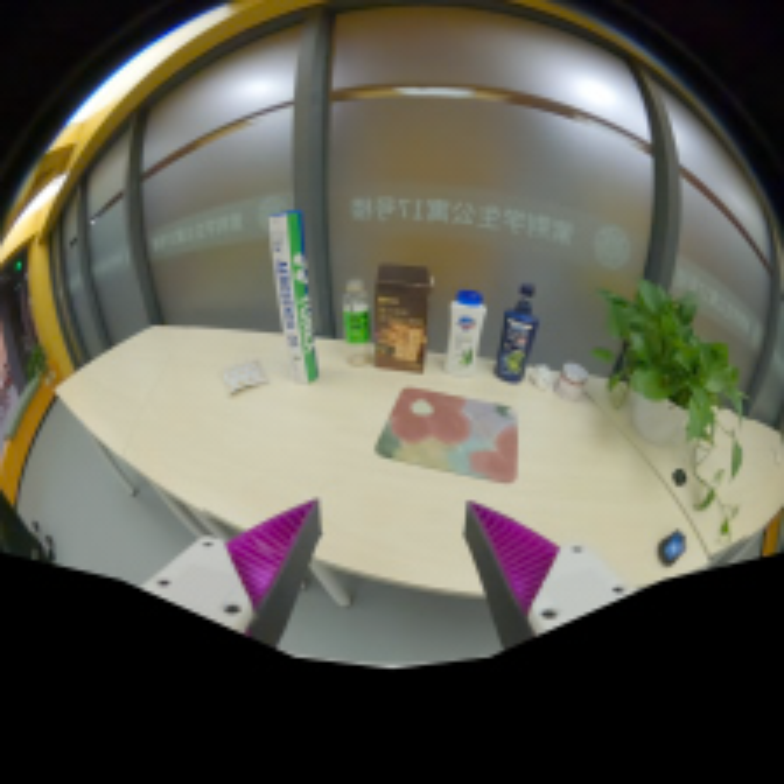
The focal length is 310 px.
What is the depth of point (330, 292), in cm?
89.8
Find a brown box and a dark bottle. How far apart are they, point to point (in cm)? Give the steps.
Brown box: at (404, 316), depth ~ 65.4 cm
Dark bottle: at (519, 337), depth ~ 63.4 cm
Gap in the image plane ~ 26.1 cm
Depth gap = 65.4 - 63.4 = 2.0 cm
Total distance = sqrt(gap in the image plane**2 + depth gap**2) = sqrt(26.1**2 + 2.0**2) = 26.2 cm
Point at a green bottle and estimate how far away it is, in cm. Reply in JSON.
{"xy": [355, 323], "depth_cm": 69.1}
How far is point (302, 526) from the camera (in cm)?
12.6
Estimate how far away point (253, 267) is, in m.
0.888
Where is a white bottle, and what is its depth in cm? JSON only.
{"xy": [467, 334], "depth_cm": 66.2}
